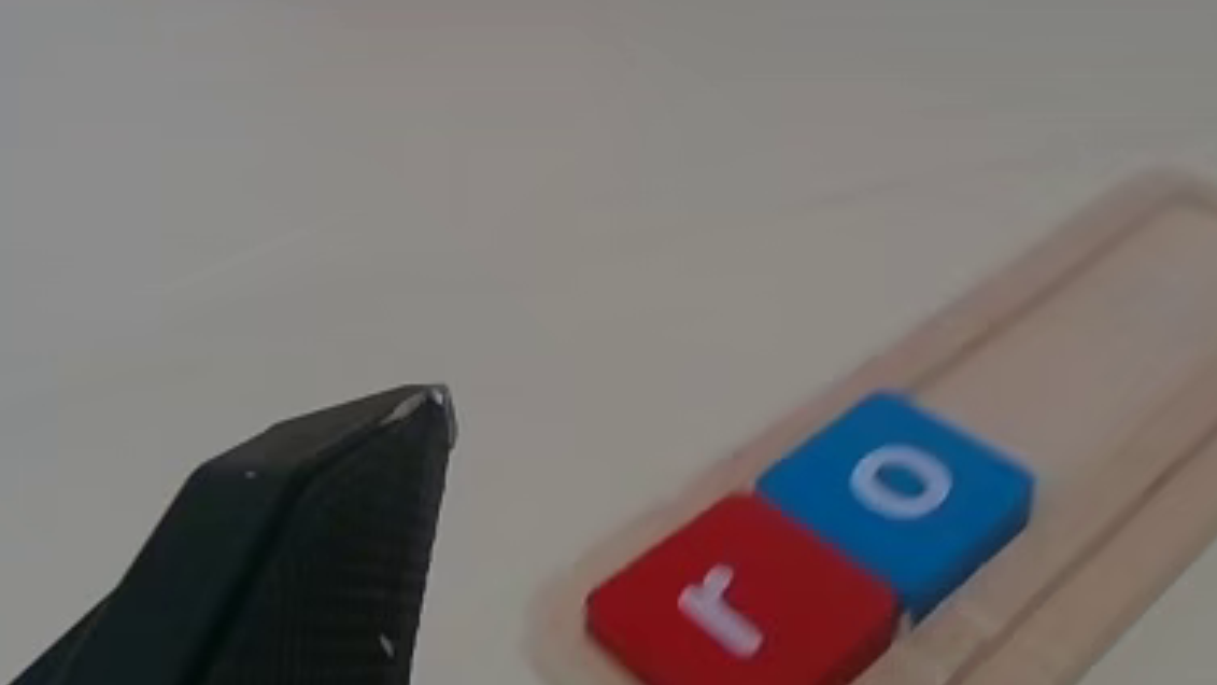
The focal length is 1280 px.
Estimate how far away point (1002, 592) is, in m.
0.194
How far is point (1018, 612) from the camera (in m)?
0.192
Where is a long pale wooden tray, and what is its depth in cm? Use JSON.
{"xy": [1150, 353], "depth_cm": 24.0}
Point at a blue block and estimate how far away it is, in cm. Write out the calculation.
Position in the image: (892, 483)
Endpoints: (828, 430), (987, 557)
Size in the image = √((987 - 828)² + (557 - 430)²) = 203 px
Physical size ≈ 3.4 cm
Distance = focal length × physical size / size in the image = 1280 × 3.4 / 203 = 21.4 cm
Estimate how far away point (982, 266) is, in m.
0.263
